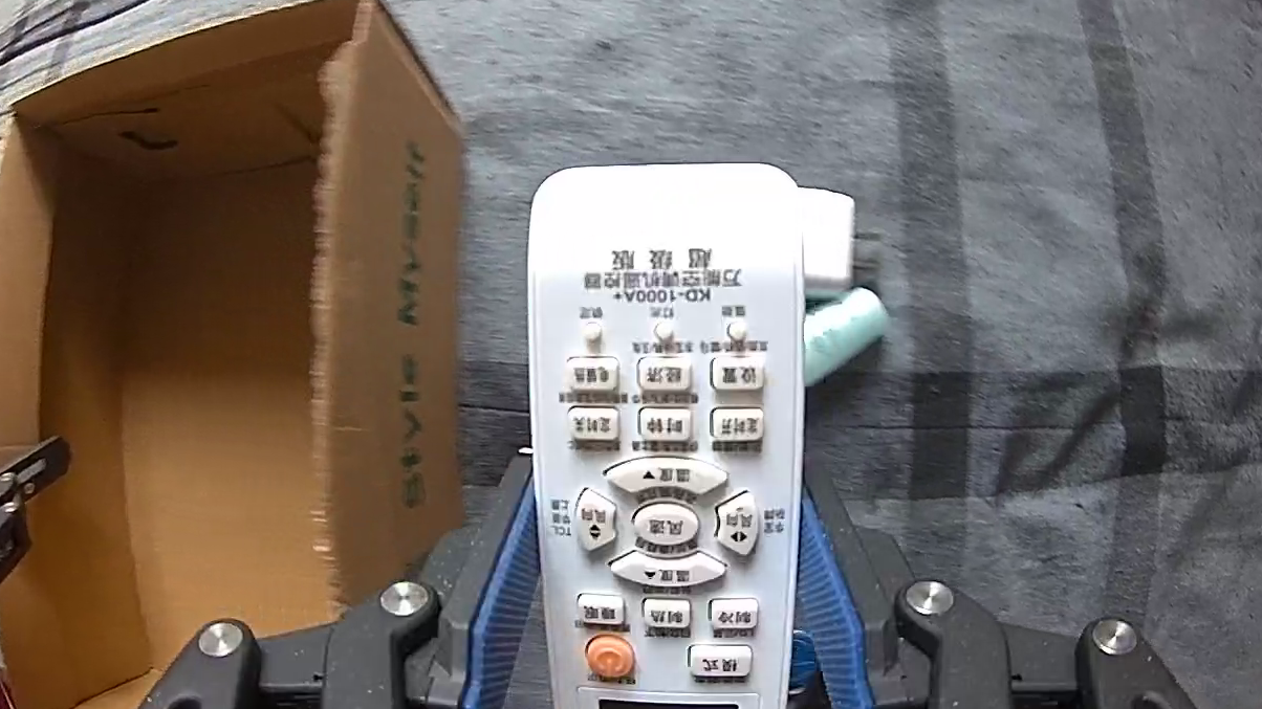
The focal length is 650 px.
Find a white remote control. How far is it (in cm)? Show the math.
Position in the image: (666, 274)
Edges: (535, 486), (800, 486)
Size in pixels = 800 − 535 = 265 px
Real size ≈ 4.5 cm
Distance = focal length × real size / size in pixels = 650 × 4.5 / 265 = 11.0 cm
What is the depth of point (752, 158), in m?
0.270
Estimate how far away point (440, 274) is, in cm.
24.7
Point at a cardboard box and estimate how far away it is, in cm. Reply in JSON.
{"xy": [222, 246], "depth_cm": 27.3}
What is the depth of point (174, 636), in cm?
24.8
